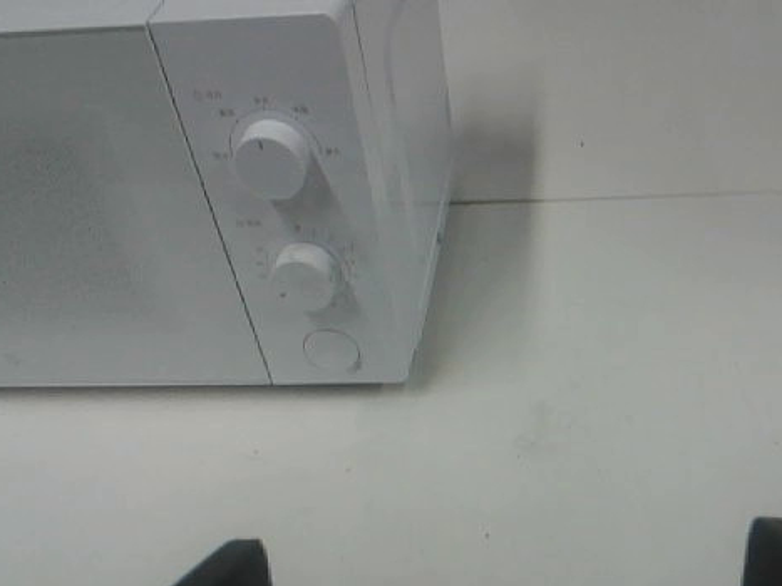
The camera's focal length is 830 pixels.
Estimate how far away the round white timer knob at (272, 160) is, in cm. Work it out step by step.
Physical span ≈ 4.1 cm
Edge pixels: (272, 118), (272, 200)
Span in pixels = 200 − 118 = 82 px
Distance from the camera = focal length × physical span / span in pixels = 830 × 4.1 / 82 = 41.5 cm
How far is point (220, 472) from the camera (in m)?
0.518
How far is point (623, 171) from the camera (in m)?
0.783
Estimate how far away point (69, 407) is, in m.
0.564
